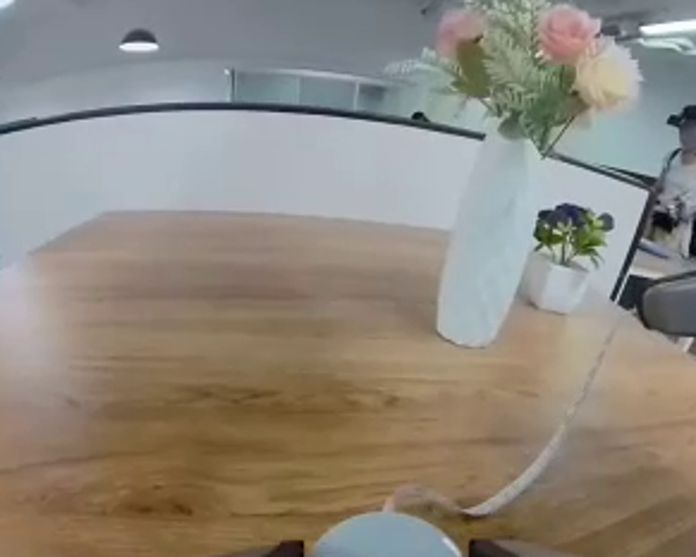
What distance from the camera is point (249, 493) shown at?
159 mm

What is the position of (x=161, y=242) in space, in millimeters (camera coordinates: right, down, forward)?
(-291, -65, 555)

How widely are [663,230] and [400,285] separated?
210.0 centimetres

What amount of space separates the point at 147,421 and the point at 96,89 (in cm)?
631.7

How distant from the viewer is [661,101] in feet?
12.73

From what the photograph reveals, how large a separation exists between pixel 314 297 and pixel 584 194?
34.26 inches

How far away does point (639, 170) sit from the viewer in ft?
14.03

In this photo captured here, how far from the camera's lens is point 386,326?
1.152 ft

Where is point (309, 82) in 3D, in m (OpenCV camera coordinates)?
(-0.574, -2.867, 5.232)

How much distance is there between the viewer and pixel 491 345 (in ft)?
1.11

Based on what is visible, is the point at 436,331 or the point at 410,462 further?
the point at 436,331

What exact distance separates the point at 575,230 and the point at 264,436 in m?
0.44

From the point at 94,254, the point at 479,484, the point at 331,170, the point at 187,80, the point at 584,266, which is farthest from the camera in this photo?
the point at 187,80

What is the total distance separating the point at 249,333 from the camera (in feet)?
1.03

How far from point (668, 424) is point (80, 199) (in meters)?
1.08

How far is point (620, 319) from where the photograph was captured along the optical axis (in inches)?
18.78

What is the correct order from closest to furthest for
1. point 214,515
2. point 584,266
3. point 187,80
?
point 214,515
point 584,266
point 187,80

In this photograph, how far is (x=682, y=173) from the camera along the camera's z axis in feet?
5.23

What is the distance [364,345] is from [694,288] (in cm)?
24.4

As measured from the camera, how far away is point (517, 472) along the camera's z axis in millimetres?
183

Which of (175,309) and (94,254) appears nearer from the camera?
(175,309)

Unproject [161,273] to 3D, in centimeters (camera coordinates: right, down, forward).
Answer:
(-22.9, -1.3, 43.3)

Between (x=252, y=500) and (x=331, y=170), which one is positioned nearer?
(x=252, y=500)
